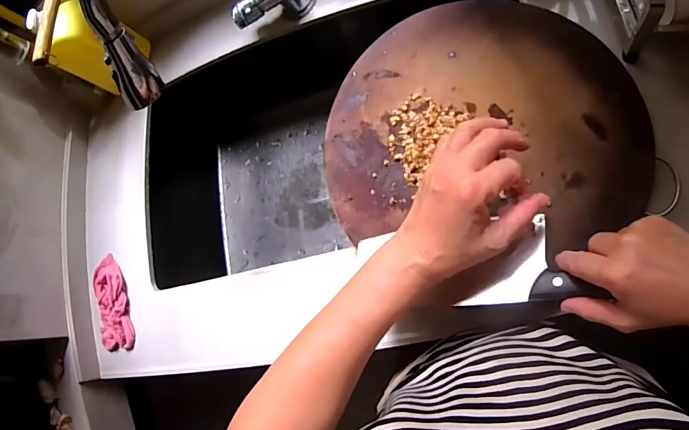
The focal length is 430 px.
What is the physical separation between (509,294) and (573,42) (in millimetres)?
313

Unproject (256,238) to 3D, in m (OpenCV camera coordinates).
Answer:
(-0.170, 0.042, 0.821)

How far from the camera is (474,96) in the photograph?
17.84 inches

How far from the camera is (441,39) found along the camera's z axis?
0.482 m

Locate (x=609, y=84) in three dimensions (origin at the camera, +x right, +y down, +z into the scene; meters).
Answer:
(0.286, -0.156, 0.403)

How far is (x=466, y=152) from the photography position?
0.305 meters

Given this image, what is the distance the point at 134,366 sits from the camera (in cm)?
62.3

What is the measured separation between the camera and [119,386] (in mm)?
698

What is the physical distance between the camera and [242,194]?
852mm

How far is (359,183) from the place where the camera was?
1.594ft

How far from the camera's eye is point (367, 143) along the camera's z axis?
49.0 centimetres

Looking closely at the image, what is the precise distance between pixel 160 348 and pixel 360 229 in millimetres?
377

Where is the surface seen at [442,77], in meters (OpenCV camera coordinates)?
(0.106, -0.160, 0.471)

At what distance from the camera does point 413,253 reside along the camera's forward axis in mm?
315
